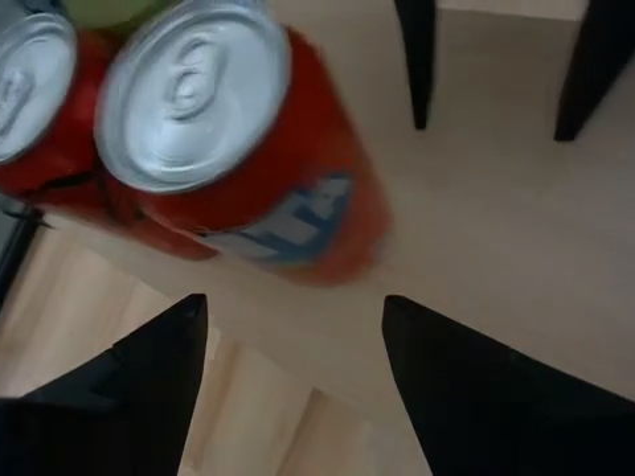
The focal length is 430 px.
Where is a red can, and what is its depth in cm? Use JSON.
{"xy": [225, 136], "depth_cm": 9.9}
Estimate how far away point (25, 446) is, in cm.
3.6
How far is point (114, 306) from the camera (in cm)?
43.4
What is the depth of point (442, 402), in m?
0.08
